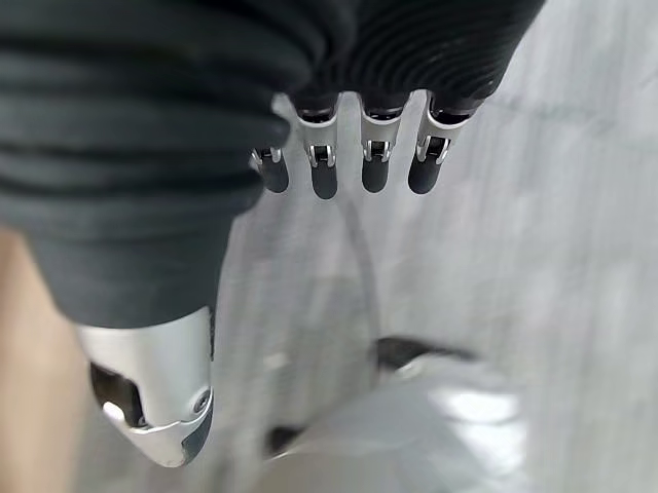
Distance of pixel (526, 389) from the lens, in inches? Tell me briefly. Its depth is about 22.8 in.
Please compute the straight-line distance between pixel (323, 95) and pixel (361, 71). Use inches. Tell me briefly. Close to 0.9 in.
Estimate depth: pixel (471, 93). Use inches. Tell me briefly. It's roughly 3.8 in from the lens.
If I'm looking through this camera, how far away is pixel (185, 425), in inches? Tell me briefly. Depth: 3.4 in.
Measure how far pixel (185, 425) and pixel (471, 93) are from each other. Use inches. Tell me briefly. Just about 4.9 in.
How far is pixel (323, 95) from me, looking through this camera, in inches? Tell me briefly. Approximately 4.0 in.
